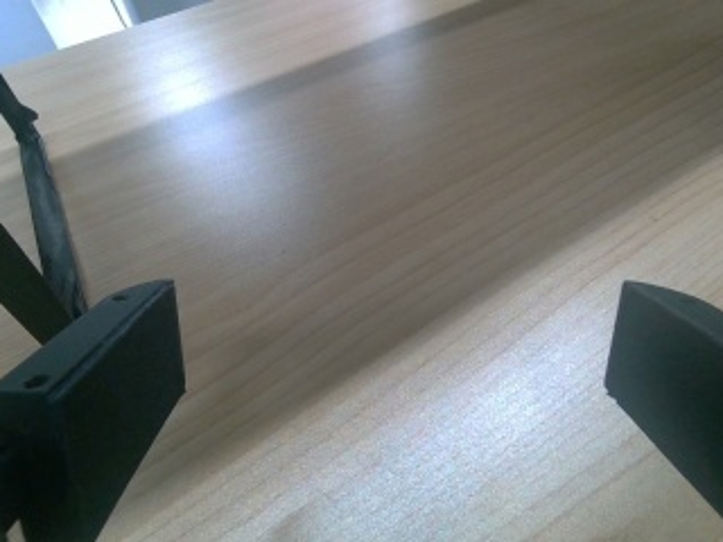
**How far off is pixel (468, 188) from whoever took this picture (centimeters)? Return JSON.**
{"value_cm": 21.1}

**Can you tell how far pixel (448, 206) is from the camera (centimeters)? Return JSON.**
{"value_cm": 20.4}

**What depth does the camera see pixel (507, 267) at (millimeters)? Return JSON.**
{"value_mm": 177}

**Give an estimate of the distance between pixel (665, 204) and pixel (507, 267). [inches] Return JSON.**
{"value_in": 2.8}

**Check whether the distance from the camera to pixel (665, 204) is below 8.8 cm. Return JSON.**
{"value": false}

